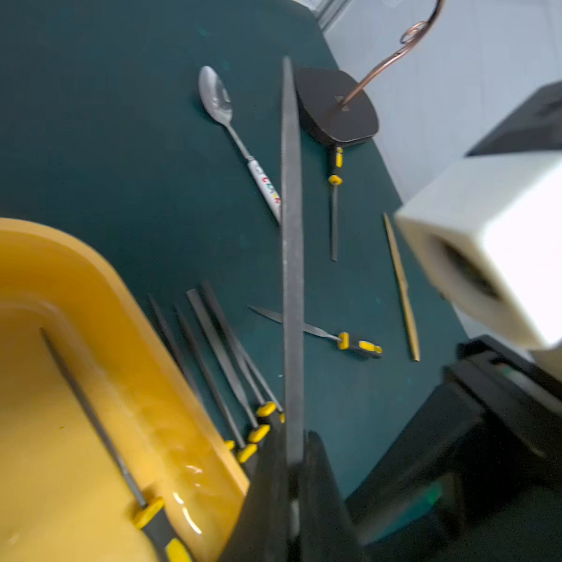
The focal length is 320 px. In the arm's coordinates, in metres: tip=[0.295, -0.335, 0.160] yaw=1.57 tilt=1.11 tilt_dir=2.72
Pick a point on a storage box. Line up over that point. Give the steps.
Storage box: at (69, 244)
Where the gripper would land: (150, 453)
Error right in the picture ≈ -0.072 m
Error up in the picture ≈ 0.083 m
Picture right, in the arm's axes = (cos(yaw), sin(yaw)) = (cos(1.57), sin(1.57)) = (0.001, 1.000)
Picture up, in the arm's axes = (-sin(yaw), cos(yaw)) = (-1.000, 0.001)
Move = error right * picture right + error up * picture up = -0.072 * (0.001, 1.000) + 0.083 * (-1.000, 0.001) = (-0.083, -0.072) m
Goal = tip + move = (0.295, -0.335) + (-0.083, -0.072) = (0.212, -0.407) m
Length of the move = sqrt((-0.083)^2 + (-0.072)^2) = 0.110 m
Lined up already (within 0.02 m)? 0.110 >= 0.02, so no
